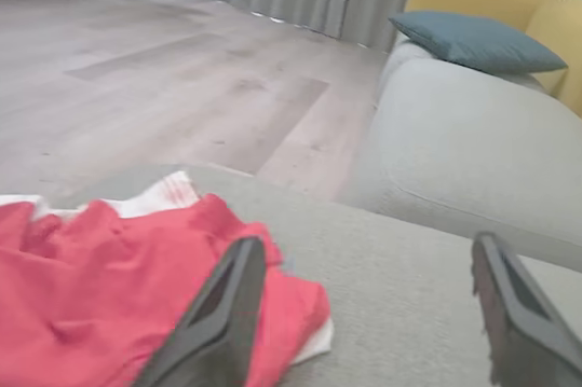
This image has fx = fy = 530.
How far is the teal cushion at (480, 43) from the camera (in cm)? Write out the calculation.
Physical size: about 63.8 cm
Endpoints: (391, 18), (565, 67)
Size in pixels = sqrt((565 - 391)^2 + (67 - 18)^2) = 181 px
Depth = focal length * physical size / size in pixels = 530 * 63.8 / 181 = 186.8 cm
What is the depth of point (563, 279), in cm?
48.6
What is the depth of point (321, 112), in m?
2.031
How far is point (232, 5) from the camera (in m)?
3.729
